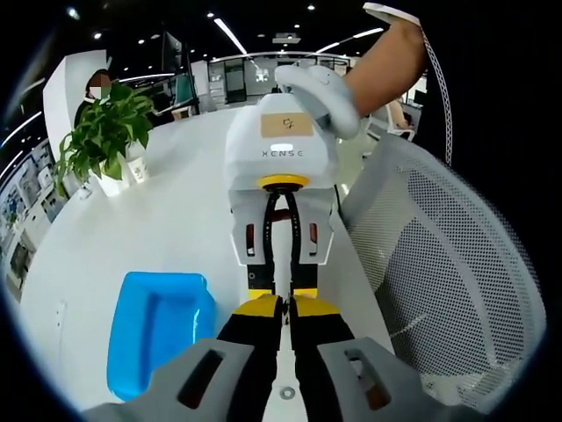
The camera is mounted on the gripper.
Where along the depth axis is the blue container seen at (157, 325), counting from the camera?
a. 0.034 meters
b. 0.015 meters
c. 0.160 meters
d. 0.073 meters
c
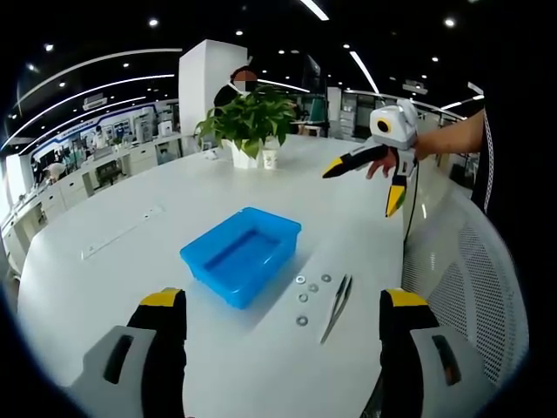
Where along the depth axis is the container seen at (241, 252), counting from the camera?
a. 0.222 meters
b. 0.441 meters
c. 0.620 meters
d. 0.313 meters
d
